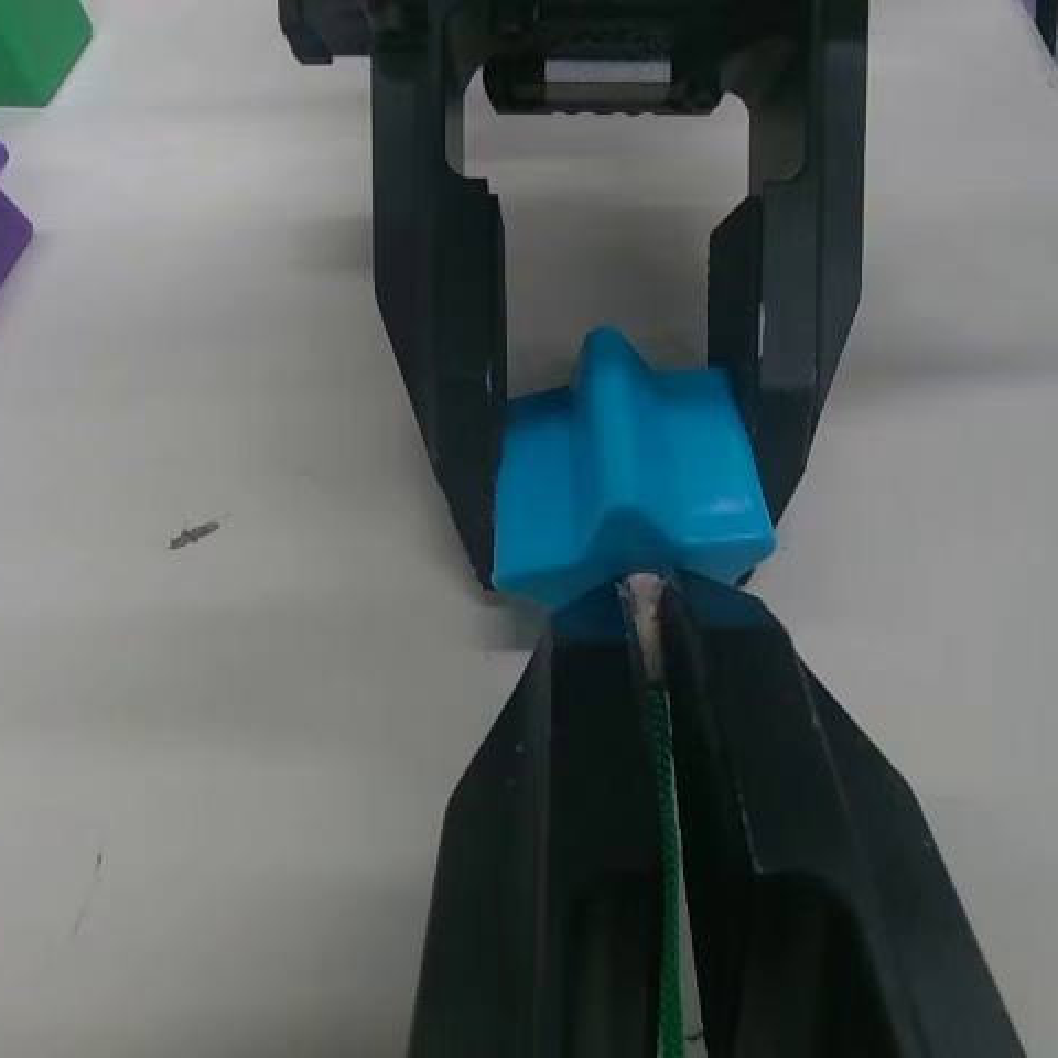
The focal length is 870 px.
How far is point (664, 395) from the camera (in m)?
0.110
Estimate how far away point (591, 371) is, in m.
0.107
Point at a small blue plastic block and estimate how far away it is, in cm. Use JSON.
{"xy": [629, 474], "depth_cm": 9.6}
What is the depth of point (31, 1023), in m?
0.094
